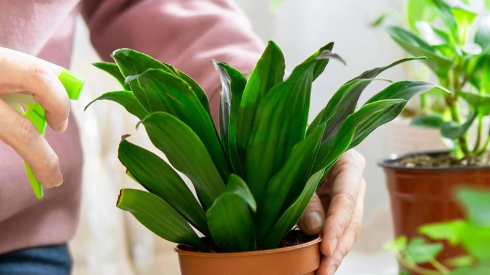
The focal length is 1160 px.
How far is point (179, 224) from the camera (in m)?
0.910
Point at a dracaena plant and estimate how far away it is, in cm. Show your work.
Location: (241, 148)
Endpoints: (127, 169), (432, 85)
Size in the image = √((432 - 127)² + (169 - 85)²) = 316 px
Physical size ≈ 24.7 cm
Distance from the camera = focal length · physical size / size in the image = 1160 · 24.7 / 316 = 90.7 cm
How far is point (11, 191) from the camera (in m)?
1.242
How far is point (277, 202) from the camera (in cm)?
90.9
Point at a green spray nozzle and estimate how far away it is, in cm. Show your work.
Location: (39, 116)
Endpoints: (31, 189), (62, 69)
Size in the image = √((62 - 31)² + (189 - 69)²) = 124 px
Physical size ≈ 10.3 cm
Distance from the camera = focal length · physical size / size in the image = 1160 · 10.3 / 124 = 96.4 cm
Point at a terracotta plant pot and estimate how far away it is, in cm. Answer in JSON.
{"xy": [441, 192], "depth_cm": 116.8}
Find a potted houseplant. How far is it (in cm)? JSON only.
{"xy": [456, 70], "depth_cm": 125.9}
